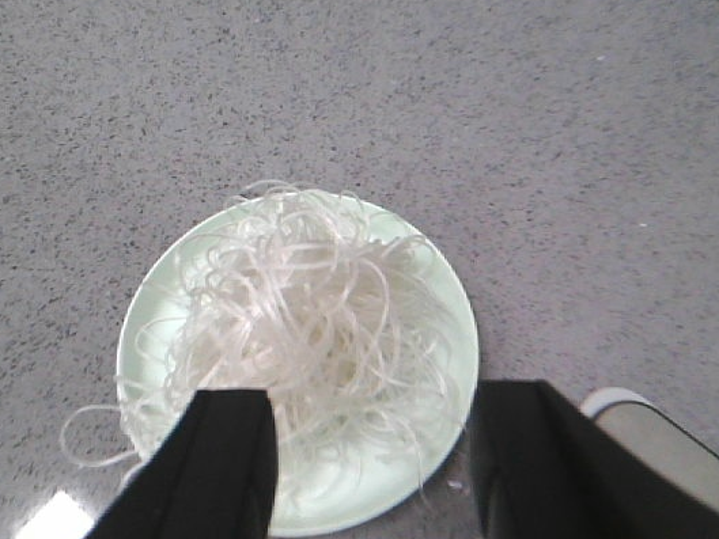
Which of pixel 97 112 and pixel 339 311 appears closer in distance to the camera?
pixel 339 311

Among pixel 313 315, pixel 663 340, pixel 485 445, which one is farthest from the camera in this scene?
pixel 663 340

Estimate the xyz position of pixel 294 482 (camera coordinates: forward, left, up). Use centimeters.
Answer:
(32.7, 3.1, -10.3)

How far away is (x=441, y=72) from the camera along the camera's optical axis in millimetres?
455

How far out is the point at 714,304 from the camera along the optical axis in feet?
1.257

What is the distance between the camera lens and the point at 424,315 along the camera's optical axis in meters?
0.340

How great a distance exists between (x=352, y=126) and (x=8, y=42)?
24.7cm

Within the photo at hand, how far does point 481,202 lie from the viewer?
1.342 ft

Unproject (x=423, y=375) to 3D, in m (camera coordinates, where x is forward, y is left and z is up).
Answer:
(0.335, -0.032, -0.053)

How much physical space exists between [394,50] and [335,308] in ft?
0.777

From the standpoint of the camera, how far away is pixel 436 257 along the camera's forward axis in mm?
368

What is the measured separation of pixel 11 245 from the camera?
39.1 cm

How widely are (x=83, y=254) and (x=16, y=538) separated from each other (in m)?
0.152

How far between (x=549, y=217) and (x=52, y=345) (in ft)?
0.962

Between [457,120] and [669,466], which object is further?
[457,120]

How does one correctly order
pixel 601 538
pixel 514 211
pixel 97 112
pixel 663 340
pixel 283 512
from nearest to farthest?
pixel 601 538 < pixel 283 512 < pixel 663 340 < pixel 514 211 < pixel 97 112

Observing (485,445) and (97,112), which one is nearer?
(485,445)

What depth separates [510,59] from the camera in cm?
46.1

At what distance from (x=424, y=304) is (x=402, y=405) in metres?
0.051

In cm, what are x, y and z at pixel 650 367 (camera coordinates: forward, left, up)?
(36.6, -15.7, -5.3)

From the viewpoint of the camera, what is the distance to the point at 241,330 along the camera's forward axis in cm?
29.4

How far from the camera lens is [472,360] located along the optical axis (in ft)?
1.126

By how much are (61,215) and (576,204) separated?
31.1 centimetres
